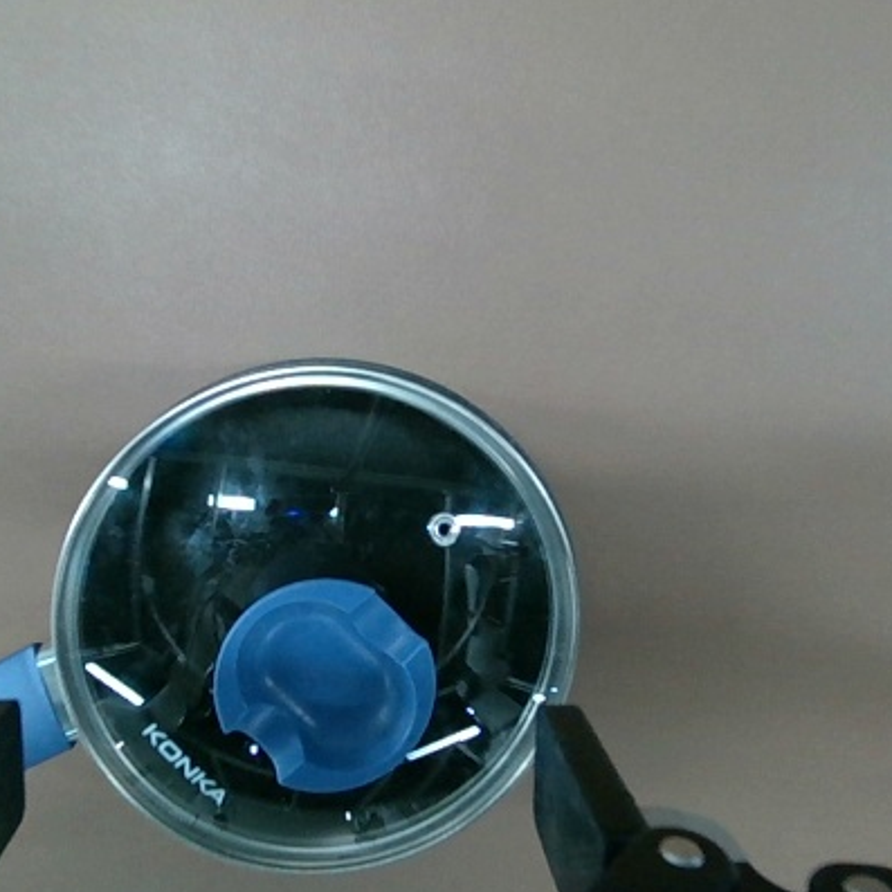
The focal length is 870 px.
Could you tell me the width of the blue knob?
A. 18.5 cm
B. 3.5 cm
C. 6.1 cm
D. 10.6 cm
C
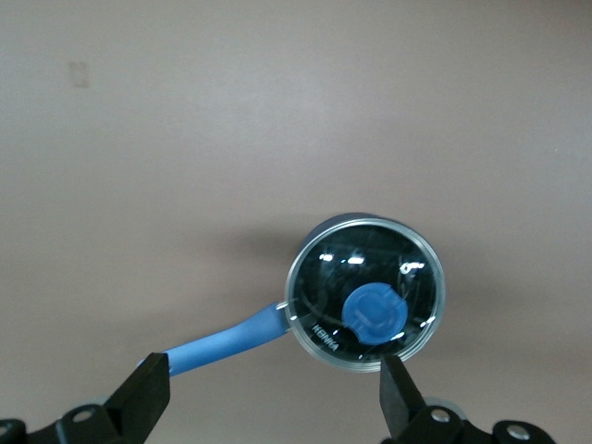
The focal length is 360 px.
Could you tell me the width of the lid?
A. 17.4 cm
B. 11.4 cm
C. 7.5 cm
A
